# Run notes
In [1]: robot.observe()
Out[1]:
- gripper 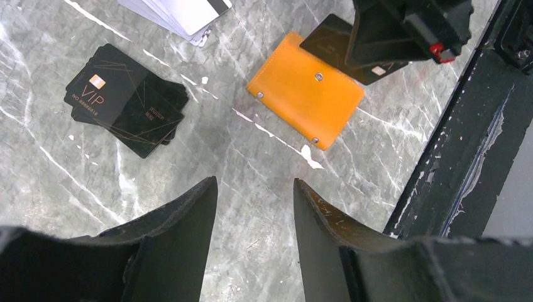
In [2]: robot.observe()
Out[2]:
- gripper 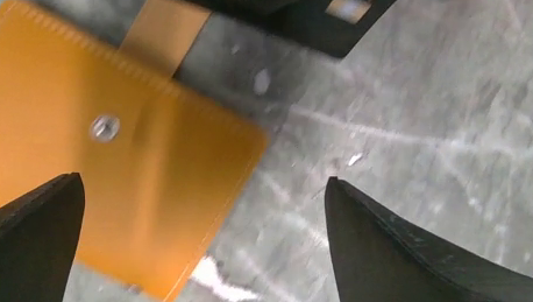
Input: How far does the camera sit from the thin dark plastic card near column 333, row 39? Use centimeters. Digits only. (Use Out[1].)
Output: 23.5
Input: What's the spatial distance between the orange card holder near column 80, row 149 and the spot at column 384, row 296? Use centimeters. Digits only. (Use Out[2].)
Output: 11.7
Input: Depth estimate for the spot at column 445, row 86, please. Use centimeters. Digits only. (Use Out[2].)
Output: 18.9
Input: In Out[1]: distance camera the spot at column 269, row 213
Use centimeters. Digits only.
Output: 27.8
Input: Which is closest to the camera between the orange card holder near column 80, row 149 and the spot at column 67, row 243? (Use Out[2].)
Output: spot at column 67, row 243
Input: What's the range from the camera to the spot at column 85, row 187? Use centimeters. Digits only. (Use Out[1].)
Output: 23.8
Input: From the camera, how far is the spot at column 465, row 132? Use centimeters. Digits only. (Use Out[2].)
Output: 19.5
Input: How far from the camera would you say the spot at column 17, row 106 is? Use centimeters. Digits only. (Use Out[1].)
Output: 22.7
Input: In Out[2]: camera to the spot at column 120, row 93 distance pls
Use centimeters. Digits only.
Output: 16.8
